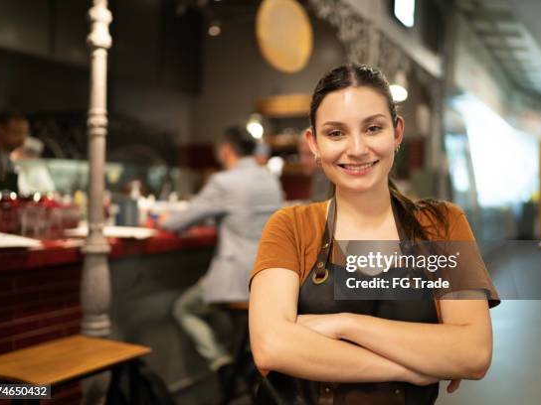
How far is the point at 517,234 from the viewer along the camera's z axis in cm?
131

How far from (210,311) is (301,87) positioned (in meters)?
4.48

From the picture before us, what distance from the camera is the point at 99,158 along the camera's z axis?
2.27m

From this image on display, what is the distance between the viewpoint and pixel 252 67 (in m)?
7.57

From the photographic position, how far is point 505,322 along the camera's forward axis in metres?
1.16

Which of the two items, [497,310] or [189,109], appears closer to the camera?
[497,310]

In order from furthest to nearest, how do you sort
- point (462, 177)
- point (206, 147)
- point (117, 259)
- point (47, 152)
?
1. point (206, 147)
2. point (47, 152)
3. point (117, 259)
4. point (462, 177)

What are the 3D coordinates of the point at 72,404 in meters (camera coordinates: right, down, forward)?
(-0.85, 0.87, 2.43)

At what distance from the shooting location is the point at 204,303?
326 cm

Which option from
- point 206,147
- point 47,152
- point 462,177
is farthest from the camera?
point 206,147

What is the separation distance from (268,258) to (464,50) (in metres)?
1.30

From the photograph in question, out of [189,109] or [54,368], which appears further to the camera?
[189,109]

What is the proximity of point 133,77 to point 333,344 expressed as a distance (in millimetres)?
5588

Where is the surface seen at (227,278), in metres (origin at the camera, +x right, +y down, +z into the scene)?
(-0.23, 0.41, 3.01)

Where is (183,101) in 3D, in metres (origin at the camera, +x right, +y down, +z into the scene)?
(-1.18, -1.37, 7.64)

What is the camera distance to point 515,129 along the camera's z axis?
1.64 metres

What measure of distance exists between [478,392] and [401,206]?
0.43m

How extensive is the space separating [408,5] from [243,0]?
417 cm

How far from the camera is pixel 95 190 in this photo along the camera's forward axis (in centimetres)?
229

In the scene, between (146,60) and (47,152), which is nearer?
(47,152)

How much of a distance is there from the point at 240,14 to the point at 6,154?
163 inches

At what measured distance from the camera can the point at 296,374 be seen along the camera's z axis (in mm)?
1105

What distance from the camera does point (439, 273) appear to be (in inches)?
43.9
